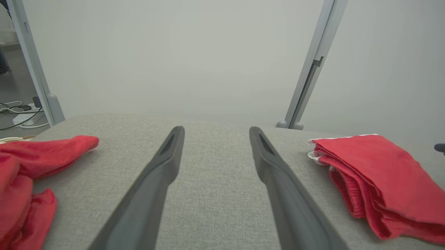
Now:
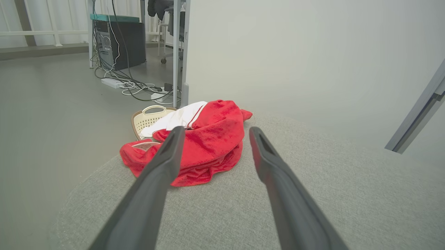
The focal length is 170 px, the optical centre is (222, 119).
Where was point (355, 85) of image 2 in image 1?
[260, 66]
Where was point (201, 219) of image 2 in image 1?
out of view
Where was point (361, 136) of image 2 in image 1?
[276, 116]
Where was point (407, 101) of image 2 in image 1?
[309, 74]
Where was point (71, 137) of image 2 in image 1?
out of view
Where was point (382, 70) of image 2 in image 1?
[282, 46]
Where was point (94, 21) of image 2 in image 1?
out of view
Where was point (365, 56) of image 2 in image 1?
[264, 32]
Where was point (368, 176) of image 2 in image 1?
hidden
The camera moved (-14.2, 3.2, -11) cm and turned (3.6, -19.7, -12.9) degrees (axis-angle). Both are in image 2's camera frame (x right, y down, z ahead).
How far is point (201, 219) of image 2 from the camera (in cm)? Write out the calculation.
In image 1: out of view, so can't triangulate
Depth by eye: about 20.3 cm
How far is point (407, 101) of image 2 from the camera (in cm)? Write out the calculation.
In image 1: (309, 74)
Lens distortion: too large to triangulate
Depth by eye: about 58.1 cm
